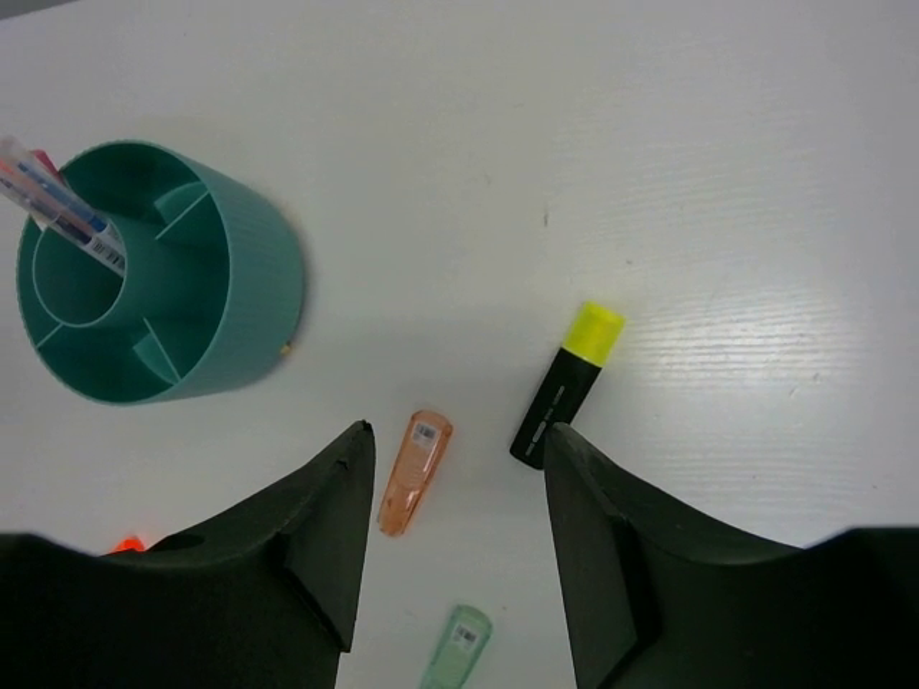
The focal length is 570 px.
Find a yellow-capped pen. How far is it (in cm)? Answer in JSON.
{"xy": [595, 330], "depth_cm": 32.8}
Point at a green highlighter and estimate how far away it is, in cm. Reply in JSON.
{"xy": [467, 632], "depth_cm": 35.0}
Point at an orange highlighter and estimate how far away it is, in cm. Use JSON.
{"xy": [428, 431], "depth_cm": 35.5}
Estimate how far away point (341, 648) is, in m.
0.11
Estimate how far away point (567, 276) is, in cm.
34.6
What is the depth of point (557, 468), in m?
0.13
